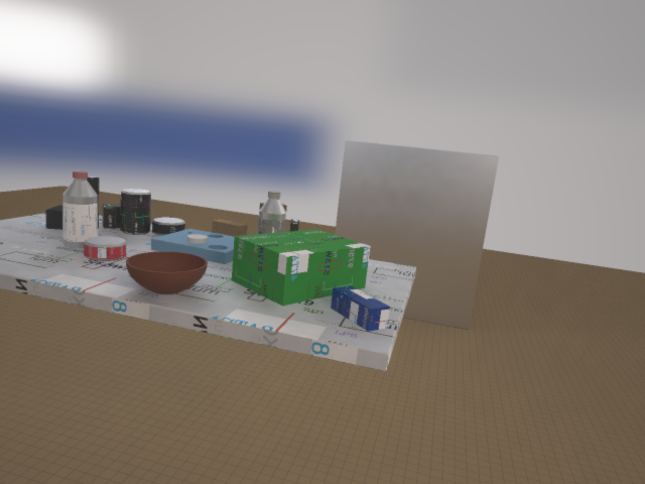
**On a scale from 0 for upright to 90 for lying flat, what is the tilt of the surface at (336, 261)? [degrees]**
0

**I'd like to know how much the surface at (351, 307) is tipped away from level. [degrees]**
90

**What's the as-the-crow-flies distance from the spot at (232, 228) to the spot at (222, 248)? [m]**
0.161

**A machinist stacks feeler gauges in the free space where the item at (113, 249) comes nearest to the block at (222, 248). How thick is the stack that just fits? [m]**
0.069

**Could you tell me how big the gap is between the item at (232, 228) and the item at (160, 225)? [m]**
0.074

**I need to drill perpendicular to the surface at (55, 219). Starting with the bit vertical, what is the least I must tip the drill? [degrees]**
90

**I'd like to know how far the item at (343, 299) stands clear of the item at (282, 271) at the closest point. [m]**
0.049

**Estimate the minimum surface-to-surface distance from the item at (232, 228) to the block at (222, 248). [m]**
0.045

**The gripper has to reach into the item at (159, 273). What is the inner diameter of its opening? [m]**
0.132

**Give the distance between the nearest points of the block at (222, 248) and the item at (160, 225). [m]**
0.036

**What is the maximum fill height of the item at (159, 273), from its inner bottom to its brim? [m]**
0.050

